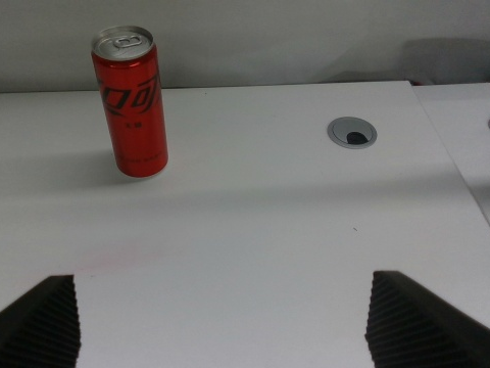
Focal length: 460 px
Let me know the depth of the red can at pixel (124, 52). (in centimetres)

It's roughly 39.2 centimeters from the lens.

Let me know the depth of the small round grey grommet at pixel (351, 131). (in centimetres)

It's roughly 54.6 centimeters from the lens.

how wide the red can at pixel (124, 52) is? (in centimetres)

Probably around 5.4 centimeters.

Would a 4 centimeters slot accommodate the small round grey grommet at pixel (351, 131) widthwise? Return a boolean.

False

Can you estimate how long the red can at pixel (124, 52) is? (in centimetres)

Around 15.1 centimeters, longest side.

